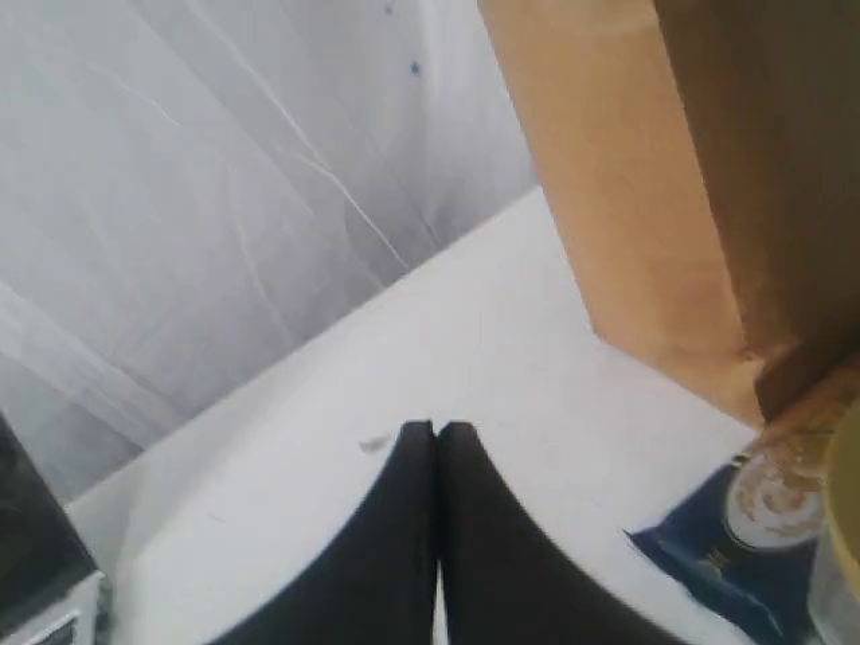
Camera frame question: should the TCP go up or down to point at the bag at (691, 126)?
Up.
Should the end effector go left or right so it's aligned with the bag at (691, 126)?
Right.
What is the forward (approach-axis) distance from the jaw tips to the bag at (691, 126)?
158 mm.
